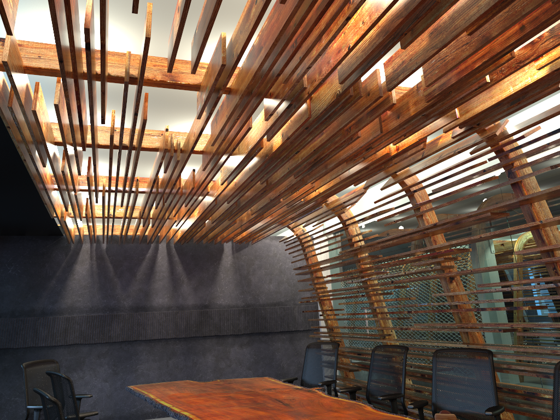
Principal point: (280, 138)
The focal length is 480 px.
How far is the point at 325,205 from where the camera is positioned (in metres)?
6.72

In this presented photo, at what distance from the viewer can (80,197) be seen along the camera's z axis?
5.73 metres

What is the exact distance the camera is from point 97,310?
8.20 metres

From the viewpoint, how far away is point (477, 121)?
3.71m

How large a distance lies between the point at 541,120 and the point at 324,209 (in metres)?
3.66

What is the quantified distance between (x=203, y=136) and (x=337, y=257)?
120 inches

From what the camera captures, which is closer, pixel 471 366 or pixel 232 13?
pixel 232 13

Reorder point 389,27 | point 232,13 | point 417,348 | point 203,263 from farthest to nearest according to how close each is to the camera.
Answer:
1. point 203,263
2. point 417,348
3. point 232,13
4. point 389,27

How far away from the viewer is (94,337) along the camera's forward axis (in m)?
8.03

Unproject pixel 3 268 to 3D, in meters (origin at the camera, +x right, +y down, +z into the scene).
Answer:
(-4.60, 2.17, 7.96)

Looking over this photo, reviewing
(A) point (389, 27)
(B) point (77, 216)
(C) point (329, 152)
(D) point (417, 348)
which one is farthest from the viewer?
(B) point (77, 216)

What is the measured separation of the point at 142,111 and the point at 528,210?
10.3ft

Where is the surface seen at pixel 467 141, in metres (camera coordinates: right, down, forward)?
(1.62, 0.03, 4.14)

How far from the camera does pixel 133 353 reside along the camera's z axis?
816 cm

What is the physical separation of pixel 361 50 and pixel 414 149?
1920 millimetres

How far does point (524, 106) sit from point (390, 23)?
1521mm

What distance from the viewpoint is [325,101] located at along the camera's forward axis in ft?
10.9

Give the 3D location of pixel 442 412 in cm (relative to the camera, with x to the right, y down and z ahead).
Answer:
(90, 152, 265)

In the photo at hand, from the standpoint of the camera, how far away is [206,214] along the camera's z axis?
6514 mm

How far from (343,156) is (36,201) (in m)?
3.90

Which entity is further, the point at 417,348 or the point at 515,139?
the point at 417,348

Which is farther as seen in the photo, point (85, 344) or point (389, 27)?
point (85, 344)

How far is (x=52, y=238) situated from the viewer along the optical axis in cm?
836
